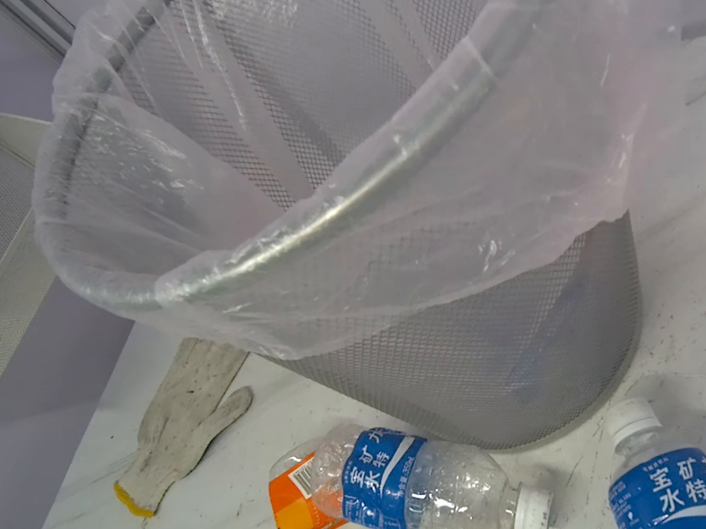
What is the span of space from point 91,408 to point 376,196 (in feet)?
2.420

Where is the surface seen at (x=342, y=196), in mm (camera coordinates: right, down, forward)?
(-1, -17, 147)

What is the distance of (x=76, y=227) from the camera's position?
250mm

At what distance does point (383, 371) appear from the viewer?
233mm

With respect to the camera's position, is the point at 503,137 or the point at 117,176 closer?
the point at 503,137

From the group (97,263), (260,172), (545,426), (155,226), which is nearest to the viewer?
(97,263)

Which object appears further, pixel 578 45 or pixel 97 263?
pixel 97 263

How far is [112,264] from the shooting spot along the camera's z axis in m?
0.230

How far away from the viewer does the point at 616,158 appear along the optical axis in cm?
16.7

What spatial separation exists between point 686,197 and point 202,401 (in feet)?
1.681

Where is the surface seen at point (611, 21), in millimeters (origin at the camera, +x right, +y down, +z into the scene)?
(77, -67, 147)

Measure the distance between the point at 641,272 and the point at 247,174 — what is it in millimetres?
292

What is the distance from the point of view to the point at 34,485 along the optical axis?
27.86 inches

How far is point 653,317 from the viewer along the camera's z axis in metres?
0.343

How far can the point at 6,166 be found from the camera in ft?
2.287

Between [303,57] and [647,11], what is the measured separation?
0.254 metres

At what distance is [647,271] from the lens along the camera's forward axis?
36.3 cm

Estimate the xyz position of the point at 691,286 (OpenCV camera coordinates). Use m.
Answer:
(0.247, 0.014, 0.337)

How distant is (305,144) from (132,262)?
17.7 centimetres

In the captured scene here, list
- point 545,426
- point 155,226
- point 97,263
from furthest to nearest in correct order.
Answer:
1. point 545,426
2. point 155,226
3. point 97,263

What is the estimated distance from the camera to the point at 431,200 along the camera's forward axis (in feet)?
0.500

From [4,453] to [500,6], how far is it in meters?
0.752

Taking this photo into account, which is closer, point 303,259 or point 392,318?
point 303,259
